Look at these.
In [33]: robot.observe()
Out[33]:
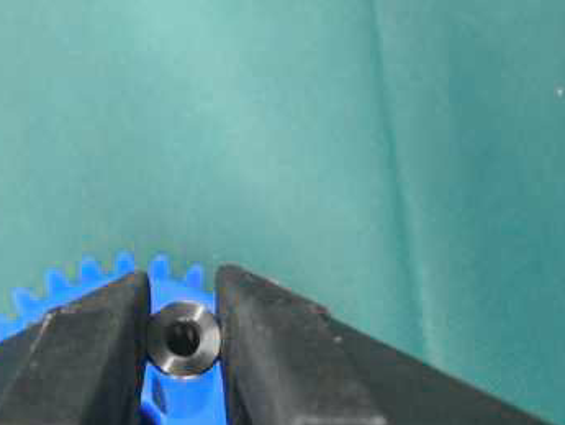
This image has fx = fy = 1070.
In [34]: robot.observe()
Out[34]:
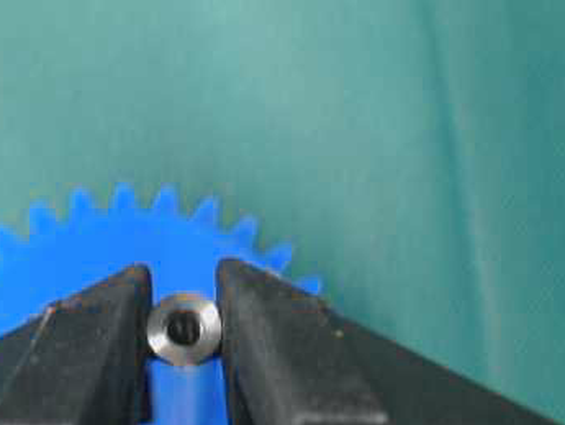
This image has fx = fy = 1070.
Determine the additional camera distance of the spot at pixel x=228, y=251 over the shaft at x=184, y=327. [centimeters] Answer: approximately 4.8 centimetres
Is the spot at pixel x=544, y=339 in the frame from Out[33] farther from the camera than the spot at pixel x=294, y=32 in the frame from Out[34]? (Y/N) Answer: Y
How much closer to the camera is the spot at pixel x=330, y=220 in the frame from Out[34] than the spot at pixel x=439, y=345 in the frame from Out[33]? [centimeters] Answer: 4.8 centimetres
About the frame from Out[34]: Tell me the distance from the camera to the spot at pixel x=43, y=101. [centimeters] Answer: approximately 24.8 centimetres
